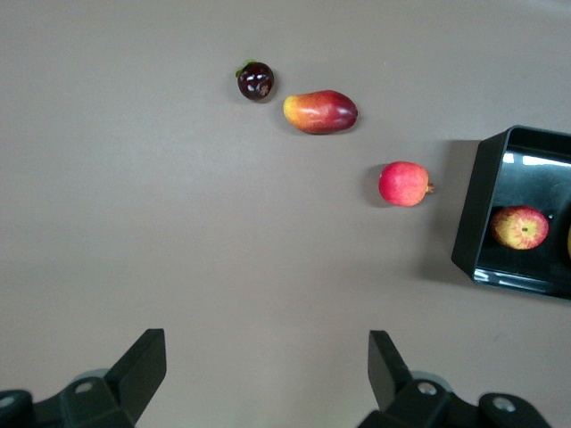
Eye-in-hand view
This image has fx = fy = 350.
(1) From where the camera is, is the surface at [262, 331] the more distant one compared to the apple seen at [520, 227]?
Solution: yes
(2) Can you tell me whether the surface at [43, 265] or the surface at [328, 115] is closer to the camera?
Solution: the surface at [328, 115]
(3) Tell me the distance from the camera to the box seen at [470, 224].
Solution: 56.5 centimeters
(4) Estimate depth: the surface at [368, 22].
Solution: 58.3 centimeters
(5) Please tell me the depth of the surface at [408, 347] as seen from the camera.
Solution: 64.4 centimeters
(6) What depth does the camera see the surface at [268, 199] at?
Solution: 62.9 centimeters
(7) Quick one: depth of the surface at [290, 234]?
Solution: 63.4 centimeters
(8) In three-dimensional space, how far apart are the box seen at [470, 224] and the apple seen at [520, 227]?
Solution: 7.1 centimeters
